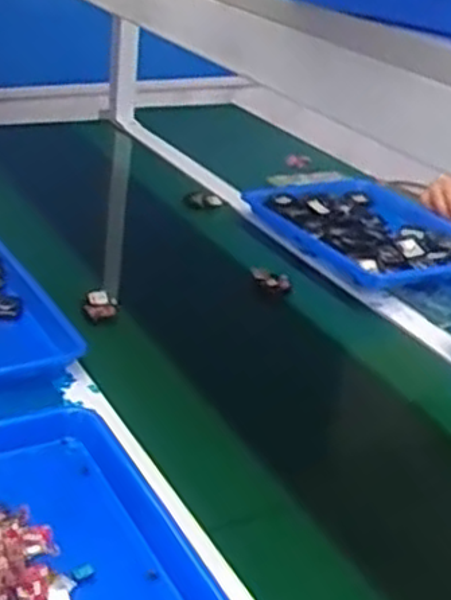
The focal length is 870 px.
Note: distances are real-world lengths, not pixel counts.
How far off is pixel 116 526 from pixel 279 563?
0.129m

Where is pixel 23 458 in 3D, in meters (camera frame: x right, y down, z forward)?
(-0.173, 0.136, 0.739)

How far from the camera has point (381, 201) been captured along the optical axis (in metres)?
1.336

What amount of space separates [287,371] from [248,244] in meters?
0.197

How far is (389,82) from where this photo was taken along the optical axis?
1.510ft

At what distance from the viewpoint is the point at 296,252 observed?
1.155 m

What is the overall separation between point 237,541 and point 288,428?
0.411m

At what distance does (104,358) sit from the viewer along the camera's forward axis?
1002 mm

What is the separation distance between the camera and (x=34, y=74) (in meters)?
2.059

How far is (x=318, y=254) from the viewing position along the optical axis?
1157 millimetres

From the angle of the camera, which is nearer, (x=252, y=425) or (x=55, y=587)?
(x=55, y=587)

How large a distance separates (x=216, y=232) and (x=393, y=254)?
10.30 inches

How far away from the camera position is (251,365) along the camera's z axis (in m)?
1.106

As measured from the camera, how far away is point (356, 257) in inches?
44.81

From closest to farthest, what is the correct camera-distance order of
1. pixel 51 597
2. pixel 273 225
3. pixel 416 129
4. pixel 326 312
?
pixel 416 129 < pixel 51 597 < pixel 326 312 < pixel 273 225

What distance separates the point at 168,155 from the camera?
5.271 feet

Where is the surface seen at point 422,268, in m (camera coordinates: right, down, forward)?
(0.246, -0.039, 1.123)

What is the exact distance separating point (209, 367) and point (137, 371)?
0.145 meters

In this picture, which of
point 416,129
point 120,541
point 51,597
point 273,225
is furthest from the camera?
point 273,225

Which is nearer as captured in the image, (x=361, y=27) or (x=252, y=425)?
(x=361, y=27)

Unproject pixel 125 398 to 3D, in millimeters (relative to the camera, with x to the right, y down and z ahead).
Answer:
(-117, 116, 1021)

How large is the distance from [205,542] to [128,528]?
0.201 feet

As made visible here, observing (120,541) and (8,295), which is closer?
(120,541)
